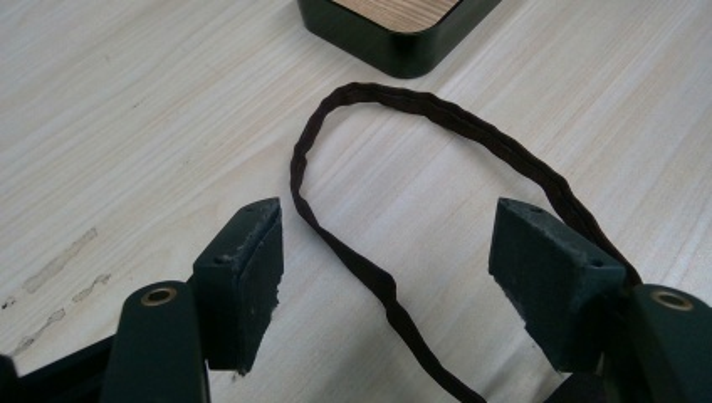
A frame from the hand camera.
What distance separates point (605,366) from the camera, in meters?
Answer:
Around 0.069 m.
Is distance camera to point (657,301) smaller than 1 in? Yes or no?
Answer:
no
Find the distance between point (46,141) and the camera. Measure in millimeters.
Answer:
Point (46,141) sits about 207 mm away.
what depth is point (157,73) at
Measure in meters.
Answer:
Close to 0.222 m.
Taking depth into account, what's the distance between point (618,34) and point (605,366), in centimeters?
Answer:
I get 20.6 cm.
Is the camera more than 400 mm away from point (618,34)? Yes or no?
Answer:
no
